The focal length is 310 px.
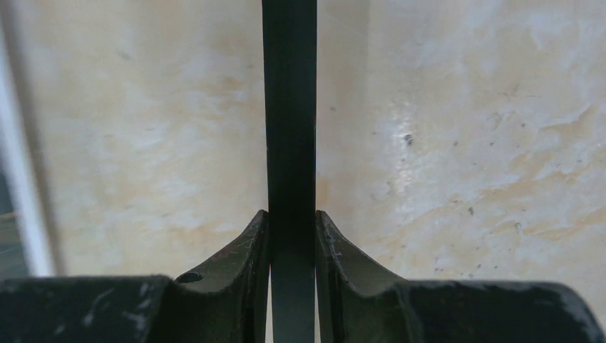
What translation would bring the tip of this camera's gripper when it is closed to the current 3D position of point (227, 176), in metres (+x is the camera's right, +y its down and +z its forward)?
(-0.039, -0.019, 0.026)

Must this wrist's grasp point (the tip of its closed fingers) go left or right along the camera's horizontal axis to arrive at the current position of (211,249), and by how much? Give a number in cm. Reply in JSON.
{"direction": "left", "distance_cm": 5.1}

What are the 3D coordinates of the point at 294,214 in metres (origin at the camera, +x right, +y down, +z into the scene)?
(-0.004, 0.016, 0.126)

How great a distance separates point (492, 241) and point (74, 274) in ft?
0.847

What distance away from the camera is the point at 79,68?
0.162 metres

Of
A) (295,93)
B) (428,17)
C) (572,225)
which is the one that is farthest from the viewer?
(572,225)

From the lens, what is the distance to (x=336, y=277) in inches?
2.98

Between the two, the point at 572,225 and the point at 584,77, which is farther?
the point at 572,225

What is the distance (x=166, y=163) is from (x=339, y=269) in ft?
0.432

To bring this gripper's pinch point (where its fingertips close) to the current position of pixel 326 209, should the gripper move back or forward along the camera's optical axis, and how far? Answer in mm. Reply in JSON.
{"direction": "forward", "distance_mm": 29}

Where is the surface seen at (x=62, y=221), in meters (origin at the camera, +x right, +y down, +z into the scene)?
(-0.146, 0.029, 0.185)

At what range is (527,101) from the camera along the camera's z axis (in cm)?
15.9

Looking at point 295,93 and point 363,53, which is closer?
point 295,93

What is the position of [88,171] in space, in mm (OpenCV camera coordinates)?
(-124, -1, 176)

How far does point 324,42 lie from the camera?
0.155m

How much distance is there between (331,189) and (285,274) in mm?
60

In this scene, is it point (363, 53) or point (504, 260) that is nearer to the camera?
point (363, 53)

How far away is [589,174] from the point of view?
0.550ft

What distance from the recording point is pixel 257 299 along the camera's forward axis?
9.0 cm

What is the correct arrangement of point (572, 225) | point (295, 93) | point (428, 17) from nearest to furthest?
point (295, 93) < point (428, 17) < point (572, 225)

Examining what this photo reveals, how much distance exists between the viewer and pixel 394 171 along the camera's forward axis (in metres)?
0.171

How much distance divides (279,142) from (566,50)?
0.152m

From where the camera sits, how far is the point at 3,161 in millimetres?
174

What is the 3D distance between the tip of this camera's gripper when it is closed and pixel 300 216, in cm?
2.3

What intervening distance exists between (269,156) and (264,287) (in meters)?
0.048

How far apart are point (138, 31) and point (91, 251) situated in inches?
5.31

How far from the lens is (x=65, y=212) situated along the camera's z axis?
18.4 centimetres
